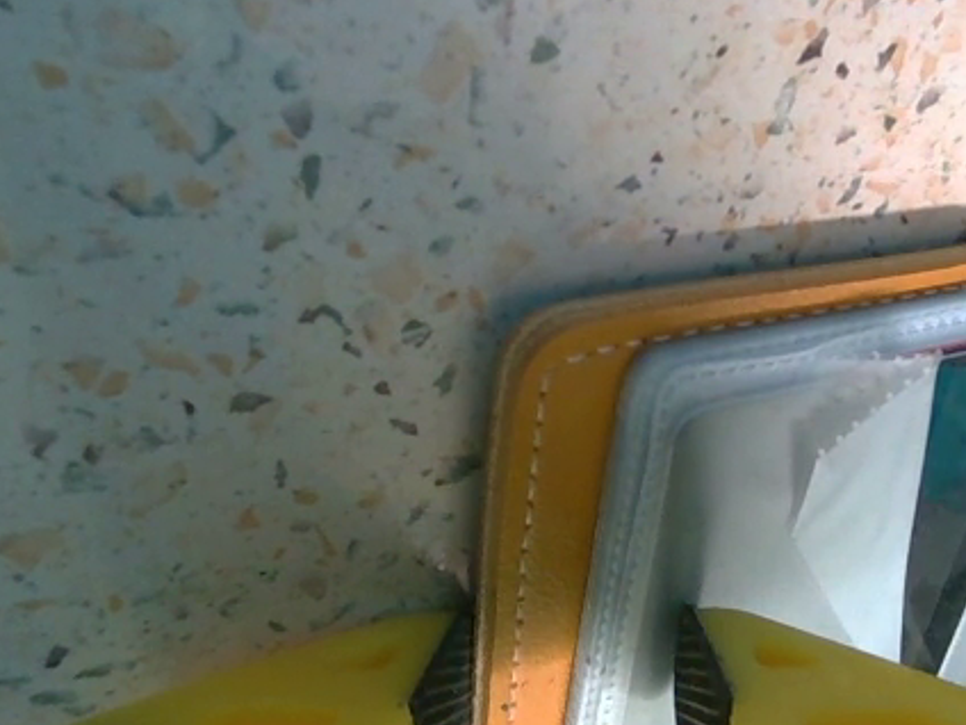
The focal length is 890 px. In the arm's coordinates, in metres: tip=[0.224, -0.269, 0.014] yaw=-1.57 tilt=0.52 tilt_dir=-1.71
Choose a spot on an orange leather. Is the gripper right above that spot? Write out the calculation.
Orange leather: pixel (538, 463)
Going straight down, the gripper lands at: (572, 650)
Offset right in the picture ≈ -0.004 m
Offset up in the picture ≈ 0.028 m
Picture right, in the arm's axes = (cos(yaw), sin(yaw)) = (cos(-1.57), sin(-1.57)) = (0.001, -1.000)
Picture up, in the arm's axes = (-sin(yaw), cos(yaw)) = (1.000, 0.001)
Move = offset right · picture right + offset up · picture up = -0.004 · (0.001, -1.000) + 0.028 · (1.000, 0.001) = (0.028, 0.004) m
Goal = tip + move = (0.224, -0.269) + (0.028, 0.004) = (0.252, -0.265) m
Distance to move = √(0.028² + 0.004²) = 0.028 m
Lined up (within 0.02 m)? 0.028 ≥ 0.02, so no
